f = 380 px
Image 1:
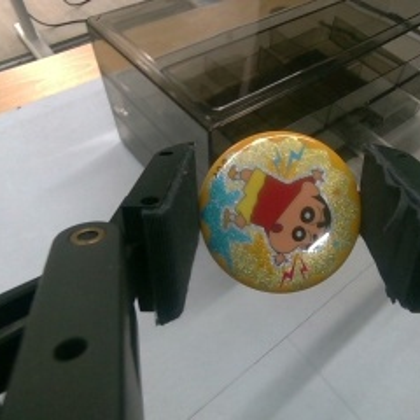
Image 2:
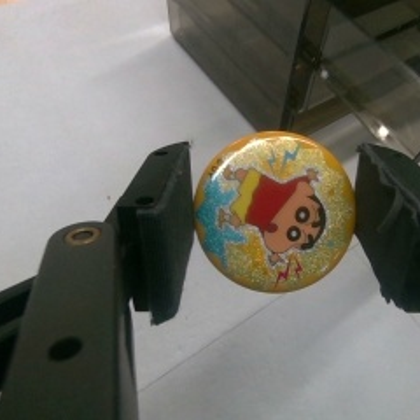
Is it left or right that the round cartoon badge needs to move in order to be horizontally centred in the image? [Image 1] left
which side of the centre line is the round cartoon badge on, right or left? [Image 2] right
